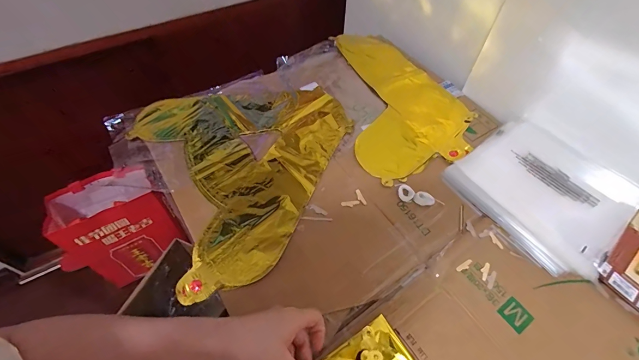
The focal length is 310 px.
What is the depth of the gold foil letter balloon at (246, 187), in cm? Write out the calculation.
Endpoints: (320, 88), (182, 304)
Real size ≈ 42.2 cm
Size in pixels = √((320 - 182)² + (304 - 88)²) = 256 px
Depth = focal length × real size / size in pixels = 310 × 42.2 / 256 = 51.1 cm
